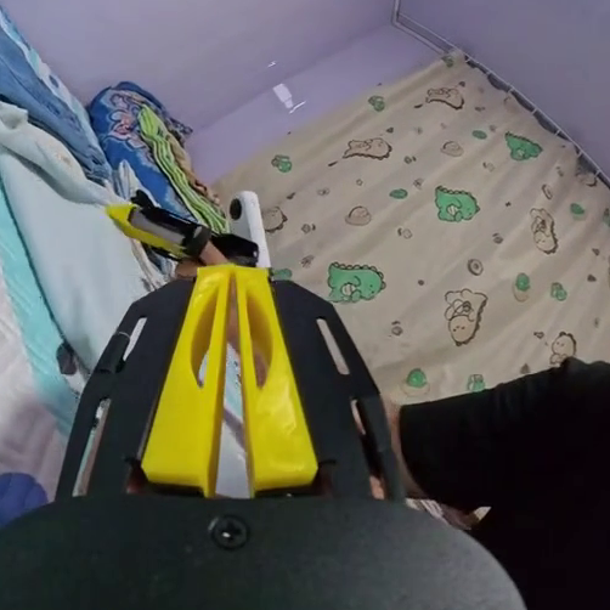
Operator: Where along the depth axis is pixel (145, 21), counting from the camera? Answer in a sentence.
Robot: The z-distance from the camera to pixel (145, 21) is 1.10 meters.
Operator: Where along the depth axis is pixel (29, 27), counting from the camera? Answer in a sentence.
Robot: The z-distance from the camera to pixel (29, 27) is 0.75 meters.
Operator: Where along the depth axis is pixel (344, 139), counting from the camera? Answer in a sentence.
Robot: The z-distance from the camera to pixel (344, 139) is 1.79 meters.
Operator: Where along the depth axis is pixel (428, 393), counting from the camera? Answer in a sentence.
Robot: The z-distance from the camera to pixel (428, 393) is 1.51 meters.
